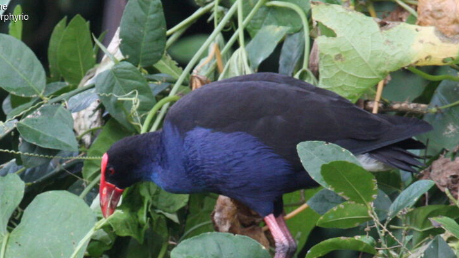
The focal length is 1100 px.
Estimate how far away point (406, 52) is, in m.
1.192
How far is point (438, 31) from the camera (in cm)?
119.1
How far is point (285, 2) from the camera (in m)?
1.337
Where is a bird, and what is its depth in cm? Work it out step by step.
Pixel: (253, 144)
Edges: (102, 162), (431, 126)
Size in the image = √((431 - 102)² + (162 - 126)²) = 331 px
Actual size ≈ 38.2 cm
Distance = focal length × actual size / size in the image = 1100 × 38.2 / 331 = 126.9 cm
